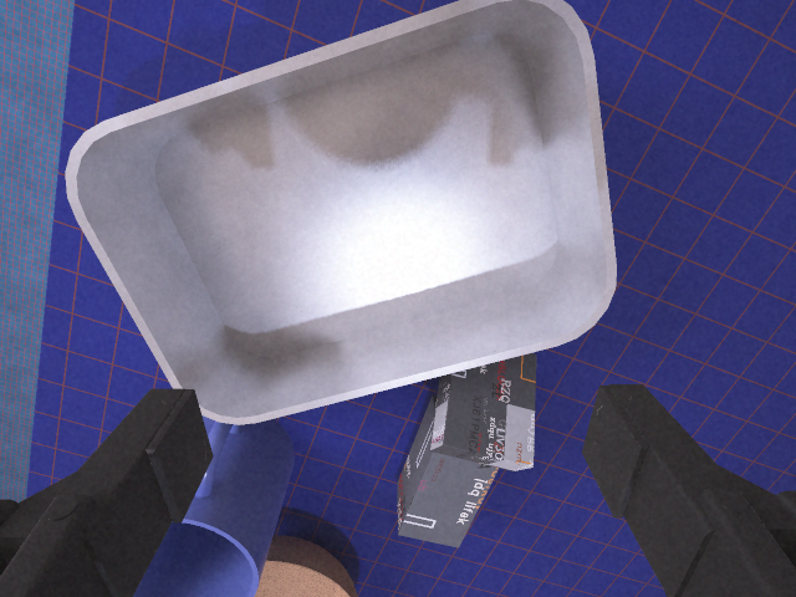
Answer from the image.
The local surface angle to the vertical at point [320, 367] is 0°.
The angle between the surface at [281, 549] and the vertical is 13°.
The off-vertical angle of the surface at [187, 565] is 0°.
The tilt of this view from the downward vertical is 22°.
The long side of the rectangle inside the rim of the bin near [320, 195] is 8.7 in.
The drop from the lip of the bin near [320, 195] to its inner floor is 2.6 in.
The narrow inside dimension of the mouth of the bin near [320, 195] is 5.9 in.
